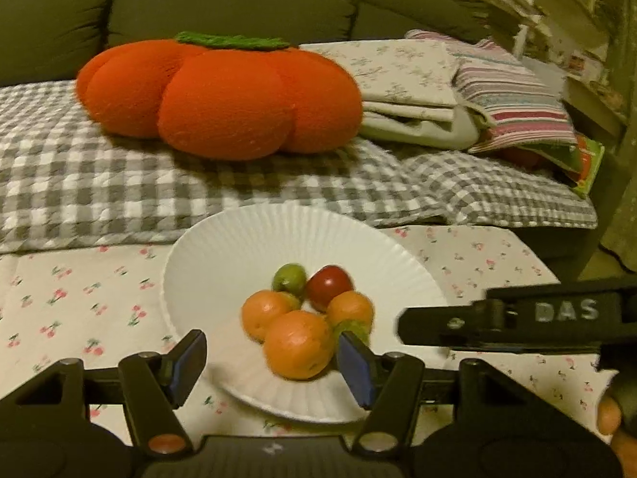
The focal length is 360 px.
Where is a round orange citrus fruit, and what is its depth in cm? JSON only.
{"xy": [262, 307], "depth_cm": 22.2}
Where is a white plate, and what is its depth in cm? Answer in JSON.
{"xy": [229, 257], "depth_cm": 28.0}
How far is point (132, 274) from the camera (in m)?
0.279
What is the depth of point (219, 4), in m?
0.654
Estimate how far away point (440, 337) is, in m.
0.138
